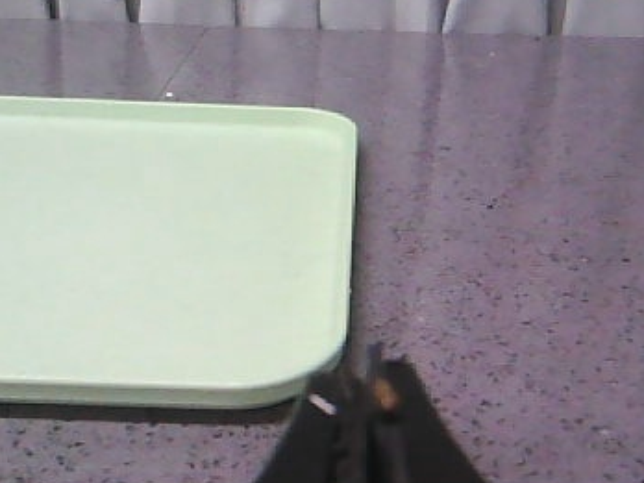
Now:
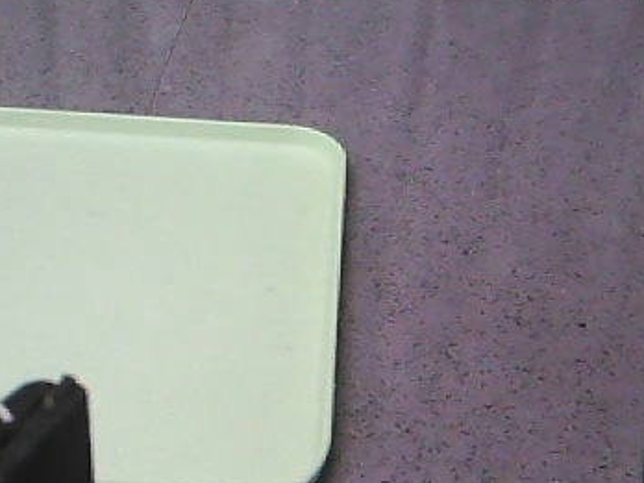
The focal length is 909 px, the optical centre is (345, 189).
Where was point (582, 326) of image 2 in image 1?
[626, 261]
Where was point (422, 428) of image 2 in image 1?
[453, 340]
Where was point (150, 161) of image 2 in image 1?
[150, 141]
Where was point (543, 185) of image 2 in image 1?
[569, 160]
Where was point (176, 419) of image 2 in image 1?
[169, 330]
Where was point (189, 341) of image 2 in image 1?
[186, 270]
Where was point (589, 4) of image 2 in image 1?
[600, 42]
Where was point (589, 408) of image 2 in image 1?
[643, 324]
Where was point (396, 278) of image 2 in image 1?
[416, 225]
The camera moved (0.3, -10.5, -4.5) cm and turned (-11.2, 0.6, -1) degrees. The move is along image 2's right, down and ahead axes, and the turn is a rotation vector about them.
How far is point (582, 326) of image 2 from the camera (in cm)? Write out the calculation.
In image 1: (626, 261)
Lens distortion: small
Without the rotation = (626, 261) rotated by (11.2, -0.6, 1) degrees = (617, 88)
Parallax in y = 88 − 326 = -238 px
Pixels from centre = 88 − 189 = -101 px
Depth = (focal length × move down − pixels from centre × move ahead) ÷ parallax = (909 × (-10.5) − (-101) × (-4.5)) ÷ (-238) = (-9544.5 − 454.5) ÷ (-238) = -9999 ÷ (-238) = 42.0 cm
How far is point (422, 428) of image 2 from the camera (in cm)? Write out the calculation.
In image 1: (453, 340)
Lens distortion: small
Without the rotation = (453, 340) rotated by (11.2, -0.6, 1) degrees = (441, 163)
Parallax in y = 163 − 428 = -265 px
Pixels from centre = 163 − 189 = -26 px
Depth = (focal length × move down − pixels from centre × move ahead) ÷ parallax = (909 × (-10.5) − (-26) × (-4.5)) ÷ (-265) = (-9544.5 − 117) ÷ (-265) = -9661.5 ÷ (-265) = 36.5 cm
